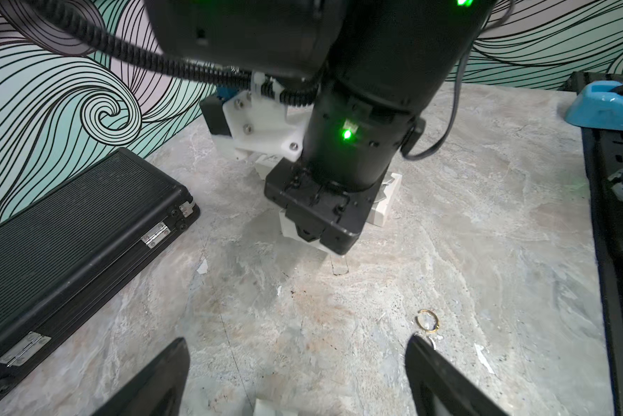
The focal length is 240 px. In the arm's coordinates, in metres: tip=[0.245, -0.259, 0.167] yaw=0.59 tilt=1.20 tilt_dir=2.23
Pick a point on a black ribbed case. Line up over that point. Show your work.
Black ribbed case: pixel (48, 266)
Spot straight below the gripper: (327, 393)
Offset right in the picture ≈ -0.314 m
Offset up in the picture ≈ 0.110 m
Picture right, in the arm's axes = (cos(yaw), sin(yaw)) = (cos(0.59), sin(0.59)) = (0.831, 0.556)
Picture up, in the arm's axes = (-sin(yaw), cos(yaw)) = (-0.556, 0.831)
Move = offset right · picture right + offset up · picture up = -0.314 · (0.831, 0.556) + 0.110 · (-0.556, 0.831) = (-0.322, -0.083) m
Target = tip + move = (0.245, -0.259) + (-0.322, -0.083) = (-0.077, -0.342) m
Length of the move = √((-0.322)² + (-0.083)²) = 0.333 m
Lined up before moving (within 0.02 m)? 0.333 ≥ 0.02, so no
